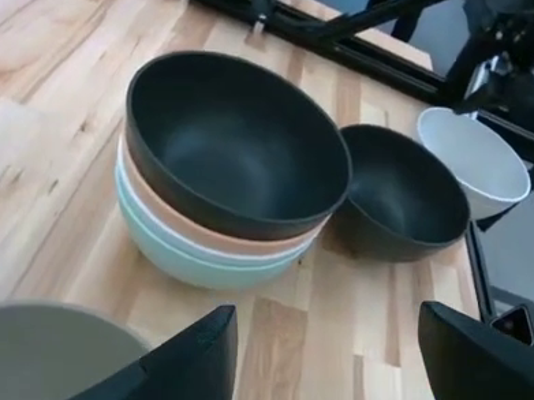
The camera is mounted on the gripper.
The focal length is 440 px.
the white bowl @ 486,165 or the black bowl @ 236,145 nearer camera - The black bowl
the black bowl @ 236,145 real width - 15.0 cm
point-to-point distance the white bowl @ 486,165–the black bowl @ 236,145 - 36.4 cm
